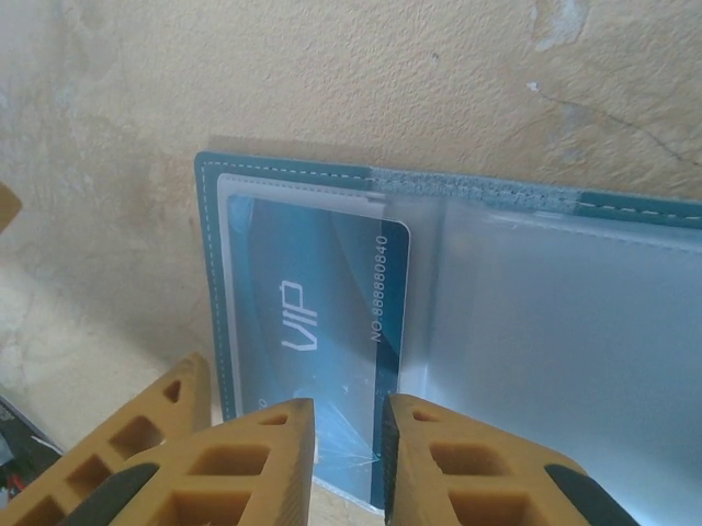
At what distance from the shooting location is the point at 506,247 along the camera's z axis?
0.085 m

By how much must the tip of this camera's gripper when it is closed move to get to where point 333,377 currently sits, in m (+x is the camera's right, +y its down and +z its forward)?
(-0.005, -0.001, 0.026)

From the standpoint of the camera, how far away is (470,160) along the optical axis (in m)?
0.091

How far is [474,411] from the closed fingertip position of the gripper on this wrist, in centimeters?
2.9

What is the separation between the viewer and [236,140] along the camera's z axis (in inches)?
4.88

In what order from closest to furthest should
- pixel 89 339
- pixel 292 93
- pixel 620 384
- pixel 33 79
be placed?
pixel 620 384
pixel 292 93
pixel 33 79
pixel 89 339

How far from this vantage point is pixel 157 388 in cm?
11.5

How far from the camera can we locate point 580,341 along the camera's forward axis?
83 millimetres

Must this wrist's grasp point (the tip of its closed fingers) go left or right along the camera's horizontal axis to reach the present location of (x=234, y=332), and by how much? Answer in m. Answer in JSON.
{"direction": "left", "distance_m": 0.038}

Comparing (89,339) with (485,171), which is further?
(89,339)

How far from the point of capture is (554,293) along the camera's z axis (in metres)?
0.083

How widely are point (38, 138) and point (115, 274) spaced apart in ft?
0.220

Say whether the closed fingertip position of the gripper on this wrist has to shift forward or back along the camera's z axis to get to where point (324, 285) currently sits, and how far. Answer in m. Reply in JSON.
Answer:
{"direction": "forward", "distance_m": 0.018}

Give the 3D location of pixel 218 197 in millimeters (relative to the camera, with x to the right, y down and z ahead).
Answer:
(-38, -18, 127)

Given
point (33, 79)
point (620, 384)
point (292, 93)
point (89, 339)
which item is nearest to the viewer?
point (620, 384)

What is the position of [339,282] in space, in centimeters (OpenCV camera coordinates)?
(-0.2, 0.5, 10.9)

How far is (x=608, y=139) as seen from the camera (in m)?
0.077

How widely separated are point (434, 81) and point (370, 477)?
0.108m

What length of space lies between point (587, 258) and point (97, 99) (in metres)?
0.163

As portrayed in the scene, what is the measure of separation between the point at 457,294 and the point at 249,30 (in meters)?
0.085

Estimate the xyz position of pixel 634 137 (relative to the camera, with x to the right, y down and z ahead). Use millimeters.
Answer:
(50, -22, 75)

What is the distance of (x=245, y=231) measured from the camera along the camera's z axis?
0.406ft

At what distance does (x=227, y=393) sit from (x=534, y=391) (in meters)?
0.105

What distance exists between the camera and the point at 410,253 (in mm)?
97

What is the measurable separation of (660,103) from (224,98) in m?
0.103

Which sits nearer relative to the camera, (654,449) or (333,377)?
(654,449)

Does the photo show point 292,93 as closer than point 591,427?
No
